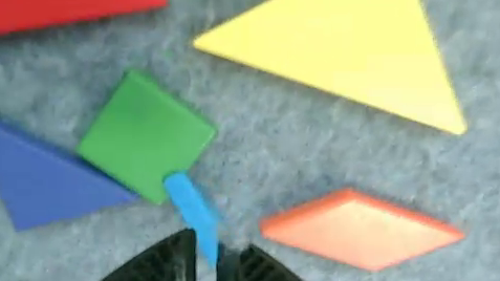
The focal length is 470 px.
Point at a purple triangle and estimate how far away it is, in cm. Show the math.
Location: (46, 186)
Edges: (14, 225), (53, 146)
Span in the image = √((53 - 14)² + (225 - 146)²) = 88 px
True span ≈ 3.3 cm
Distance = focal length · true span / span in the image = 470 · 3.3 / 88 = 17.6 cm
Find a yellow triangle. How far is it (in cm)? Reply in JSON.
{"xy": [347, 34], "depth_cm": 15.0}
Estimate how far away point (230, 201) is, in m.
0.178
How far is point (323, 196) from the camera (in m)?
0.177
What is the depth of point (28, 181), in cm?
16.5
